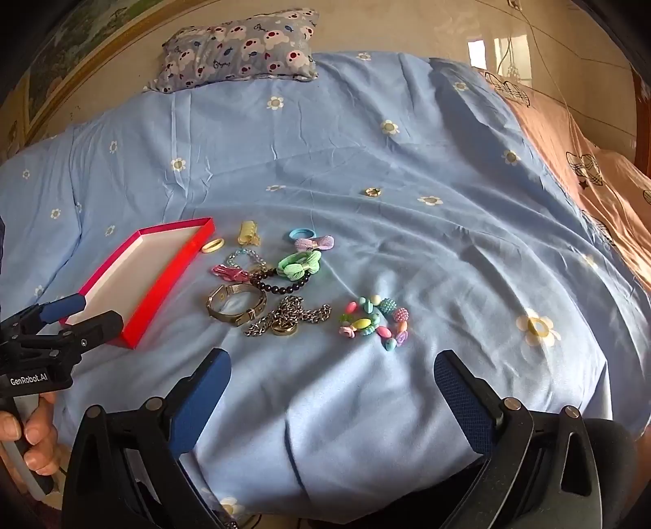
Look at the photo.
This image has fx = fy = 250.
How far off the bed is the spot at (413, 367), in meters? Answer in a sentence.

It's 0.000 m up.

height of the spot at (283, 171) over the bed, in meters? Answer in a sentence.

It's 0.023 m up.

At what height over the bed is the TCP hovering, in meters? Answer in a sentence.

I'd estimate 0.052 m.

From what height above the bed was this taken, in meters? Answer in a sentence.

The camera is at 0.161 m.

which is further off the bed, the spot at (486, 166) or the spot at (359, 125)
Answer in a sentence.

The spot at (359, 125) is higher.

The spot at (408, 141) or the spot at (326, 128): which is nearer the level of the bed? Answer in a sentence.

The spot at (408, 141) is lower.

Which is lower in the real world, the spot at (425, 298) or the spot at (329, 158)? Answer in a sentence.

It's the spot at (425, 298).

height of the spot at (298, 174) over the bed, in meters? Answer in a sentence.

It's 0.016 m up.

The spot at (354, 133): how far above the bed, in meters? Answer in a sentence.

Its height is 0.094 m.

